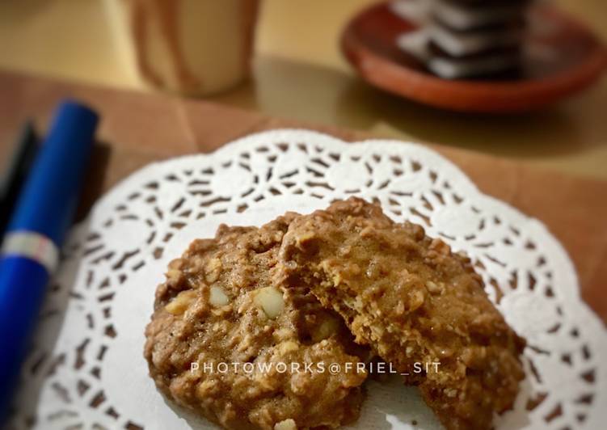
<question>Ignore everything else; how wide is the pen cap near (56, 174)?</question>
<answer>About 1.4 centimeters</answer>
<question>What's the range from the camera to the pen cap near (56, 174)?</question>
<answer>About 26.7 centimeters</answer>
